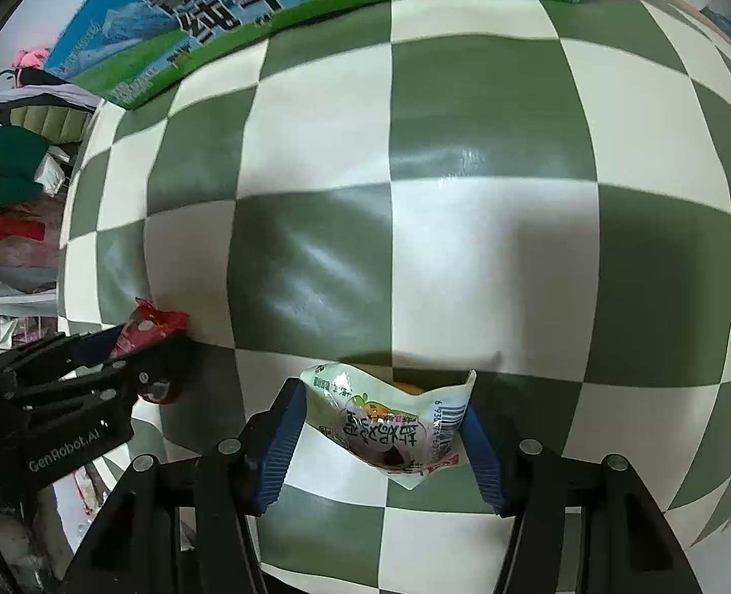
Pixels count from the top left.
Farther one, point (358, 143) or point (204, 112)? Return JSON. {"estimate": "point (204, 112)"}
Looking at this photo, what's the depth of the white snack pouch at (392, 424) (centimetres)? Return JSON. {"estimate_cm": 10.5}
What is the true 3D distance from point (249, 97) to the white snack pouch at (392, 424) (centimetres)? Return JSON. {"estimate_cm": 18.5}
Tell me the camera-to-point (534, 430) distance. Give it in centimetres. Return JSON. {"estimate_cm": 10.9}
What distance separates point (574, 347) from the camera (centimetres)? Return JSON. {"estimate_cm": 10.2}
